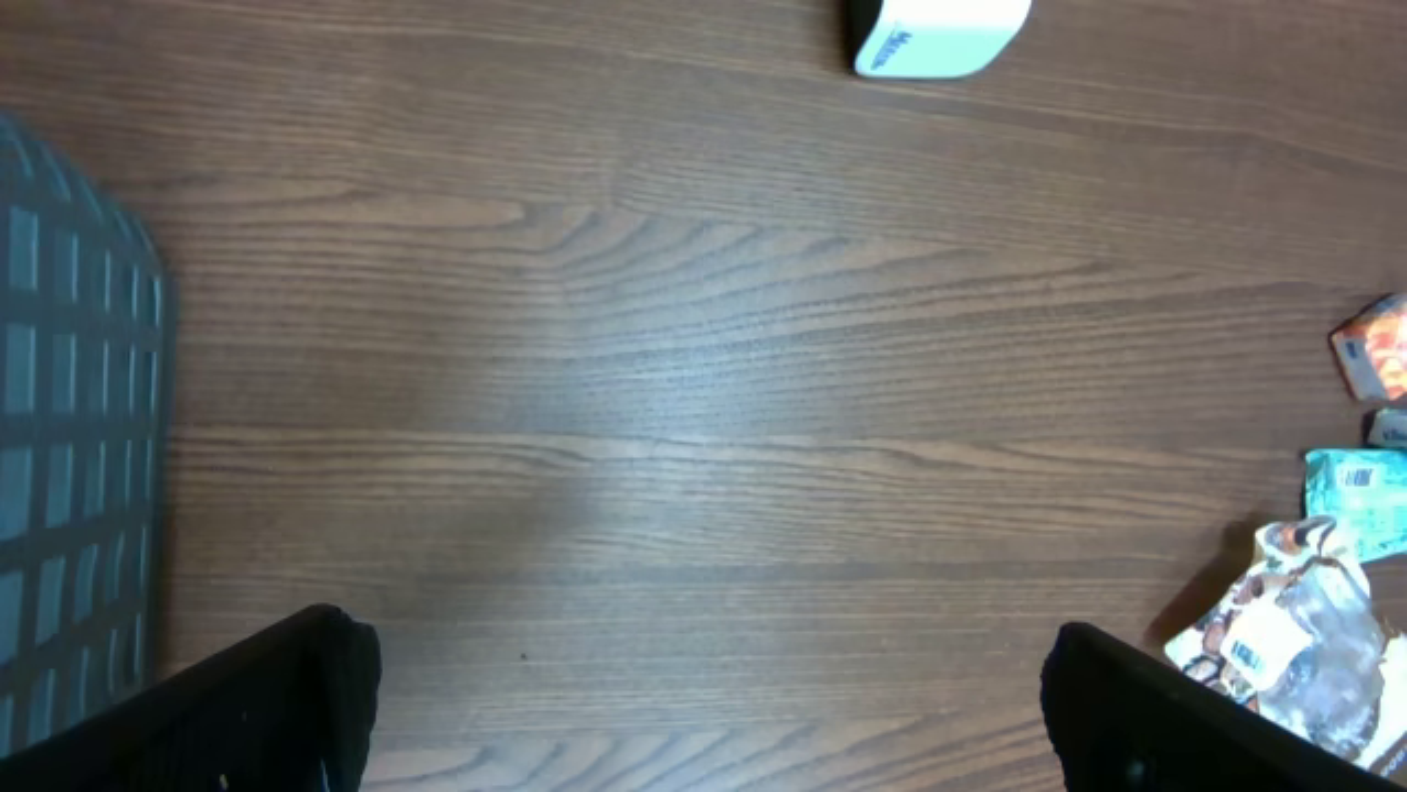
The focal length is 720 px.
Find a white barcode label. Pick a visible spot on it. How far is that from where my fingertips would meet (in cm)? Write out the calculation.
Where the fingertips would meet: pixel (700, 650), depth ≈ 9.5 cm
White barcode label: pixel (1267, 639), depth ≈ 44.7 cm
Forward = object depth − fingertip depth = 44.7 − 9.5 = 35.2 cm
Right of the fingertips ≈ 35.5 cm
Down from the fingertips ≈ 11.9 cm
Distance = √(forward² + right² + down²) = √(35.2² + 35.5² + 11.9²) = 51.4 cm
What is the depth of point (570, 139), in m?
0.388
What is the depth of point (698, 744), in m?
0.395
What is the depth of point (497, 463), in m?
0.374
